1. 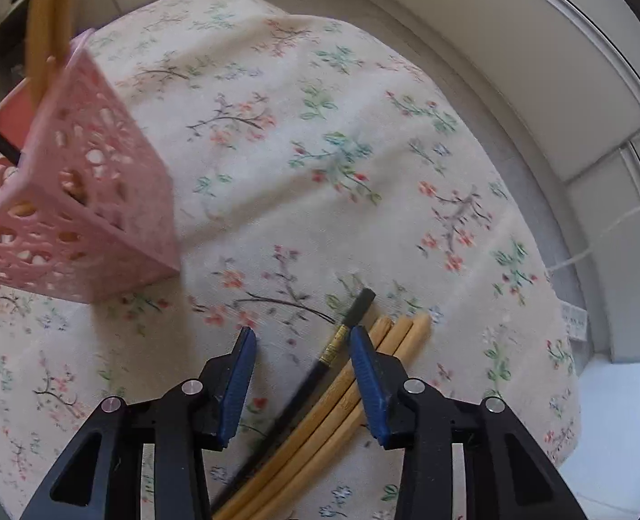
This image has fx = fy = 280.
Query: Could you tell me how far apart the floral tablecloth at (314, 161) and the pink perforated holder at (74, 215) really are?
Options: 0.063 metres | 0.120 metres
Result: 0.120 metres
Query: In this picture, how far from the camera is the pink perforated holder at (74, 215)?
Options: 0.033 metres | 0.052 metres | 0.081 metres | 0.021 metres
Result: 0.052 metres
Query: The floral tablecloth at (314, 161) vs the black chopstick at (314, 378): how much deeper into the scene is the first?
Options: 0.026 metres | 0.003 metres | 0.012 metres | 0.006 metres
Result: 0.026 metres
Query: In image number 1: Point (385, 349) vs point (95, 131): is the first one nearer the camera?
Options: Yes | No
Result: No
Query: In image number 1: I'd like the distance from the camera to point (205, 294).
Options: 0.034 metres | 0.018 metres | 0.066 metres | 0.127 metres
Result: 0.127 metres
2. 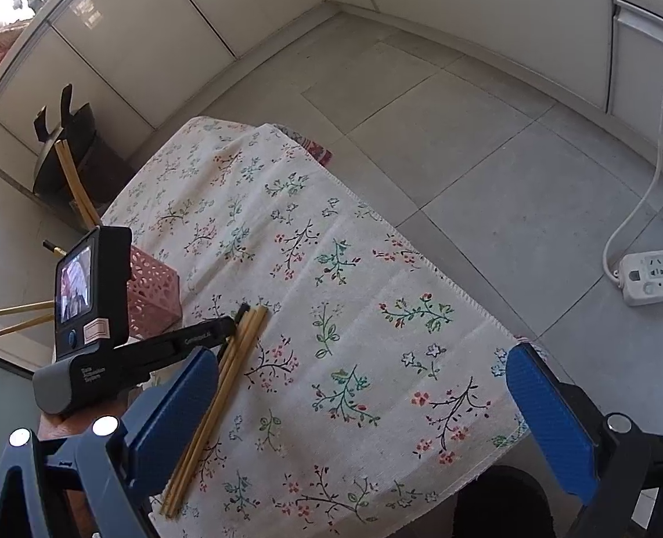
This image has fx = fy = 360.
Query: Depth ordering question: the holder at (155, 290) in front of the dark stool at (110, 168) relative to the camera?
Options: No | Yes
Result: Yes
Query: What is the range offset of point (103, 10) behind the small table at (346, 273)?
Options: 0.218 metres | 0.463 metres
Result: 0.463 metres
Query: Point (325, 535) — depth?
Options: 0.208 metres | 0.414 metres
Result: 0.208 metres
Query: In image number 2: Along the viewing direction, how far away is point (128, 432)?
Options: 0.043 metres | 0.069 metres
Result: 0.069 metres
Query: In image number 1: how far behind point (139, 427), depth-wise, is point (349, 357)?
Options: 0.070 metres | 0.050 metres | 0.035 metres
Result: 0.070 metres
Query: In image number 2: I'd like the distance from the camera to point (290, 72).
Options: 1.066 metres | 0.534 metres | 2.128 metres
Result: 1.066 metres
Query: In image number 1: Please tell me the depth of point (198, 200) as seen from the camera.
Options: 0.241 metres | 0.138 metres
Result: 0.138 metres
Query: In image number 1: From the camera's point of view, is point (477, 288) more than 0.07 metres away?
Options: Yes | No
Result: Yes
